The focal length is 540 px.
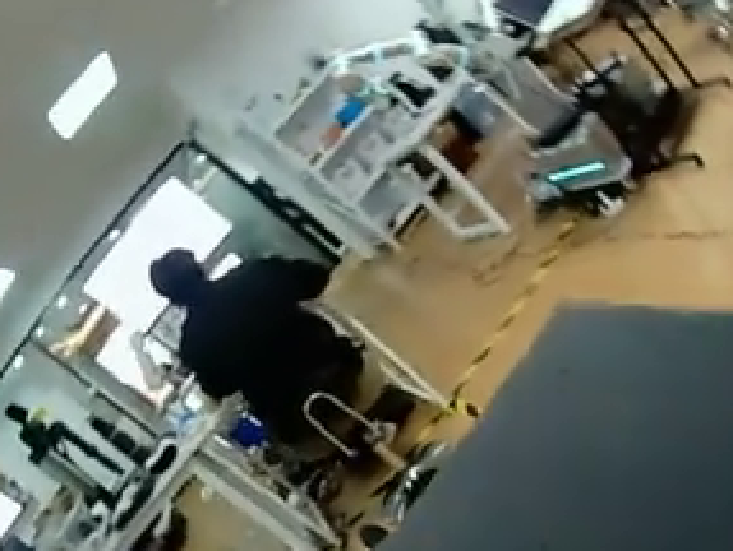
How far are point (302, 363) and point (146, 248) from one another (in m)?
0.952

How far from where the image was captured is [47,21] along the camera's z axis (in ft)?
7.595

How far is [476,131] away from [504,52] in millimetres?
2742

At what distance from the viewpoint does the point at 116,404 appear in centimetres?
508.2

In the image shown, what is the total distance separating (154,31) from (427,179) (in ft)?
8.668

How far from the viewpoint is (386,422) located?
253.6cm

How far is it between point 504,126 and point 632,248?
3.008 m

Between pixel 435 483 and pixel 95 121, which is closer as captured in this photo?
pixel 435 483

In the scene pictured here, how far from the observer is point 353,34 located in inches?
193.98

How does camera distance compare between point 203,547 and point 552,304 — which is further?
point 203,547

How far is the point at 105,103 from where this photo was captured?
373.4cm

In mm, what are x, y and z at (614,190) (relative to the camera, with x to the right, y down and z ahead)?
(1162, -442, 2303)

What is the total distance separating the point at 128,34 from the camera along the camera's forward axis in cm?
327.7

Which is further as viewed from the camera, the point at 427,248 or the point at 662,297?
the point at 427,248

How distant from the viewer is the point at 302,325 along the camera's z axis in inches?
65.26

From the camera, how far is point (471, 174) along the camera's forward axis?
14.609ft

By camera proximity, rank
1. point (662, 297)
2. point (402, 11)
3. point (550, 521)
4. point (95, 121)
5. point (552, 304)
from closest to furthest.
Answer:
point (550, 521)
point (662, 297)
point (552, 304)
point (95, 121)
point (402, 11)

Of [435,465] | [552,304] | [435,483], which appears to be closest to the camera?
[435,483]

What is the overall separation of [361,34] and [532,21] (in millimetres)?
3353

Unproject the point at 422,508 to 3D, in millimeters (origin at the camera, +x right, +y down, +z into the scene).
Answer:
(67, 234, 519)

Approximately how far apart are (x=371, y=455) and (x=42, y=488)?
4.128 metres

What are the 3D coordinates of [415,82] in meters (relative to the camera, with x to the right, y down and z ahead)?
(0.575, -1.946, 5.217)

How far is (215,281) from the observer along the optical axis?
1698 mm
